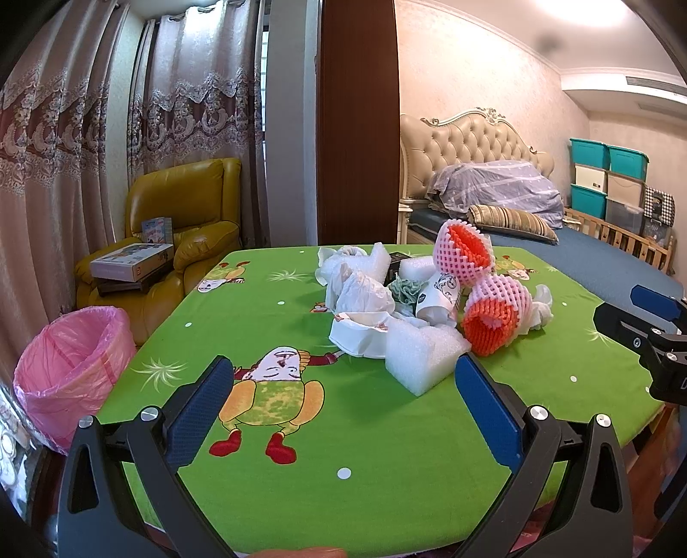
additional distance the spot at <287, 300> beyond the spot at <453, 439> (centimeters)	22
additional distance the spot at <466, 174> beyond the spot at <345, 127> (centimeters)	85
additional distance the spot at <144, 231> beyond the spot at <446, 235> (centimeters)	83
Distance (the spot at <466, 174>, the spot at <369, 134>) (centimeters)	115
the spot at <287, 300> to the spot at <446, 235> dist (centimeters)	24
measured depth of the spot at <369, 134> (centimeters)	75
